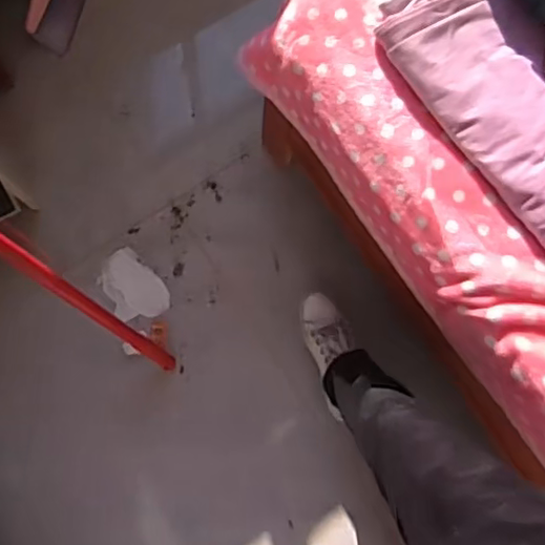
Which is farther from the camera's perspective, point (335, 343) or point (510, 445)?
point (335, 343)

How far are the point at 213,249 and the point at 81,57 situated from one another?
1.746 ft

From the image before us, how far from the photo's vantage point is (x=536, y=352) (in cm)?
82.0

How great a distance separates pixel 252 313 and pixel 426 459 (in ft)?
1.973

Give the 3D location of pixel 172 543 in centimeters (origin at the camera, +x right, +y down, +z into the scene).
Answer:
(-17.6, 44.8, 121.4)

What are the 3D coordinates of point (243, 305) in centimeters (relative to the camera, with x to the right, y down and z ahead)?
(-6.0, 5.0, 126.9)

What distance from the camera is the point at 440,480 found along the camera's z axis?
2.232 ft

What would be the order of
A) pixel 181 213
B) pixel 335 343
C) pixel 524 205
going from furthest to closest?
1. pixel 181 213
2. pixel 335 343
3. pixel 524 205

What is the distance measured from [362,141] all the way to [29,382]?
797mm

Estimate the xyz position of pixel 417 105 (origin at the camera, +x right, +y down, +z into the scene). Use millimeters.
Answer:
(195, -229, 826)

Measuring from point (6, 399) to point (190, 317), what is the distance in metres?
0.371

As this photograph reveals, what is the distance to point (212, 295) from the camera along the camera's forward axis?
127.0cm

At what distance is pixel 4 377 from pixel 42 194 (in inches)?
13.97

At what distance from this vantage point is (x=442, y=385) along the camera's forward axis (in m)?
1.257

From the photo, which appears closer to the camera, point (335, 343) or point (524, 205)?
point (524, 205)

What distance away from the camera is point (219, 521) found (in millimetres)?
1222

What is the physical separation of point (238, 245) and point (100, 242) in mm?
279

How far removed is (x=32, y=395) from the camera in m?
1.243

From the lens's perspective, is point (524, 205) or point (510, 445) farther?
point (510, 445)

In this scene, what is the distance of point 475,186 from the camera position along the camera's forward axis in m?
0.828

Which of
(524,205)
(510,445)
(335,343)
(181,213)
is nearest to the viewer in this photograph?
(524,205)

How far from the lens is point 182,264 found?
1.275 meters

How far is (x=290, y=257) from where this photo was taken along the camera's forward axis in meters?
1.303
